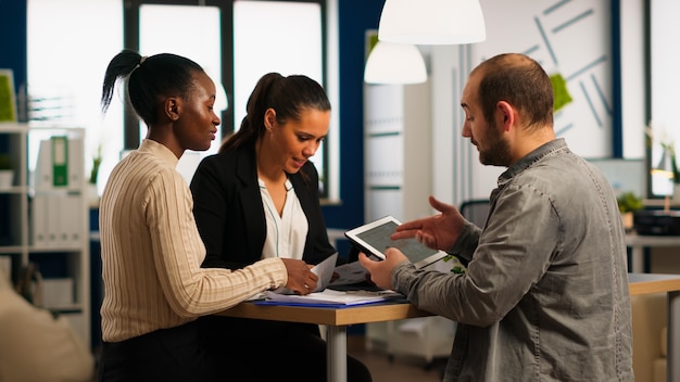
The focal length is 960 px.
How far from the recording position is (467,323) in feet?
6.66

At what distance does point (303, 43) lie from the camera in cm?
734

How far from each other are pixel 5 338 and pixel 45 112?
195 centimetres

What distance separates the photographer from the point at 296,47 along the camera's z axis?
7.32 metres

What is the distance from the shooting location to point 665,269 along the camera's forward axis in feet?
19.4

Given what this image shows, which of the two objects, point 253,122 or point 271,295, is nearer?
point 271,295

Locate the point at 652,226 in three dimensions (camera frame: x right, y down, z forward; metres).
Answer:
(1.82, 0.21, 5.58)

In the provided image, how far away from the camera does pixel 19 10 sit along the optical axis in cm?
663

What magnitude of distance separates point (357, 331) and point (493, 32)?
2.44 meters

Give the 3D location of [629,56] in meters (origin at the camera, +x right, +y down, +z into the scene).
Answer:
(2.24, -1.04, 7.38)

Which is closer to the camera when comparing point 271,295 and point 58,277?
point 271,295

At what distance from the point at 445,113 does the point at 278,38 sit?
5.08ft

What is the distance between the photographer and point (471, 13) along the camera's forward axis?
2.85 meters

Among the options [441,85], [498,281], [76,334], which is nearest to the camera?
[498,281]

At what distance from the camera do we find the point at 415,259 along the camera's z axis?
2.44 m

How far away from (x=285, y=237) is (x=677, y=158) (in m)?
4.96

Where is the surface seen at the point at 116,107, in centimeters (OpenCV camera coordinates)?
(-161, -60, 689)

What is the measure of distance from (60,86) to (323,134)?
437 cm

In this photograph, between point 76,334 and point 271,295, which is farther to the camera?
point 76,334

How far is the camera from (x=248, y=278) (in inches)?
85.2

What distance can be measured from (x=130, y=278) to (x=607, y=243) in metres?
1.04

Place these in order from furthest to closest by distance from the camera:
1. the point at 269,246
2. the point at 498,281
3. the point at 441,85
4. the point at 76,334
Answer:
1. the point at 441,85
2. the point at 76,334
3. the point at 269,246
4. the point at 498,281

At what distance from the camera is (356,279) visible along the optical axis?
2.46 meters
